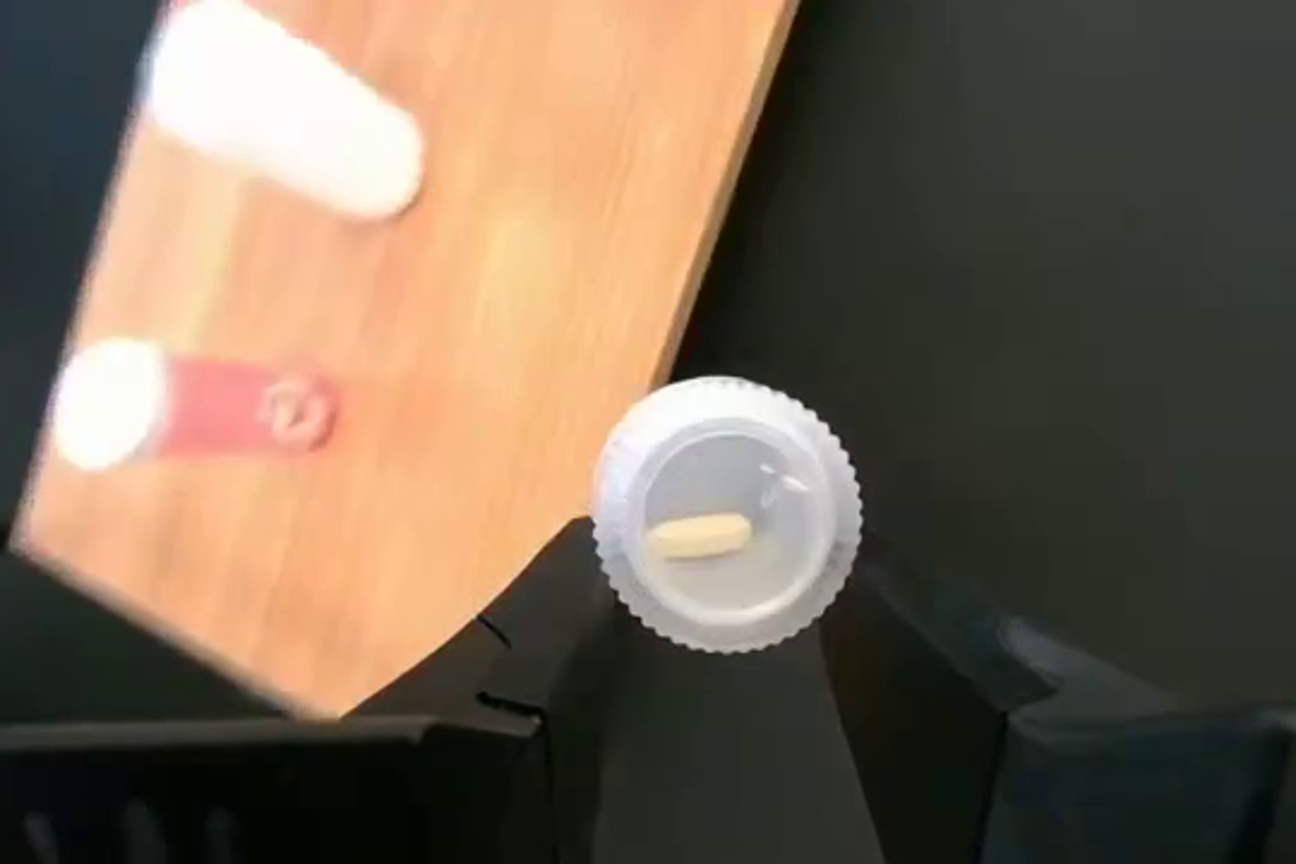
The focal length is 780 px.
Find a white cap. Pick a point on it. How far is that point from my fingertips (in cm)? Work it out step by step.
Where the fingertips would meet: at (733, 567), depth ≈ 10.9 cm
White cap: at (721, 457), depth ≈ 8.9 cm
Forward = object depth − fingertip depth = 8.9 − 10.9 = -2.0 cm
Right of the fingertips ≈ -0.3 cm
Down from the fingertips ≈ -1.6 cm
Total distance = √(forward² + right² + down²) = √((-2.0)² + (-0.3)² + (-1.6)²) = 2.6 cm
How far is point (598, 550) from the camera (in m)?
0.092
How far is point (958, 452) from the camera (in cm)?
21.4
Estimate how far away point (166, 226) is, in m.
0.243
